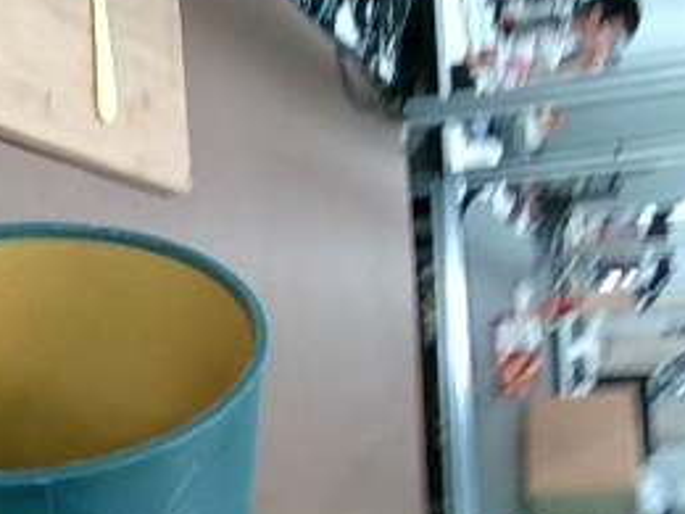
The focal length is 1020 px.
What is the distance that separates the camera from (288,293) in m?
1.19

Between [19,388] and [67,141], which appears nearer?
[19,388]

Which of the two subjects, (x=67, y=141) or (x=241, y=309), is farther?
(x=67, y=141)

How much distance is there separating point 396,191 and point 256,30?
2.171ft

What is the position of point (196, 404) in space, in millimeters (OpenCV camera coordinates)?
(-27, 27, 187)

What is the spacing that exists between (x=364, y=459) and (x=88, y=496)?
136.9 centimetres

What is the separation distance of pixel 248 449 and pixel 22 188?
0.55 m

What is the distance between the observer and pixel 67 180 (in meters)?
0.72

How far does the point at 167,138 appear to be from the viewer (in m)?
0.86

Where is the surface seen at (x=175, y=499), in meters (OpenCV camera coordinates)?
(-0.022, 0.033, 0.135)

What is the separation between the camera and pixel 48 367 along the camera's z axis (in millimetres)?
192

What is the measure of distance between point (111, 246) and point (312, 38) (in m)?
1.22

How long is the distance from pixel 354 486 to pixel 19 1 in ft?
2.97

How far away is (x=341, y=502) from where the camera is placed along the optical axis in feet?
4.36

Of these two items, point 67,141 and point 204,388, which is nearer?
point 204,388

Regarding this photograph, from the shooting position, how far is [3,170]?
646 millimetres

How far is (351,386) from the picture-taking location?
141.7cm

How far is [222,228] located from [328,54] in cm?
51.1

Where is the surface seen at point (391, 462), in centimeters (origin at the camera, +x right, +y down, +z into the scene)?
(7.4, 32.2, 160.9)

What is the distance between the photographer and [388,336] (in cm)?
166.9

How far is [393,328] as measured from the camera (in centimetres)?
169.5
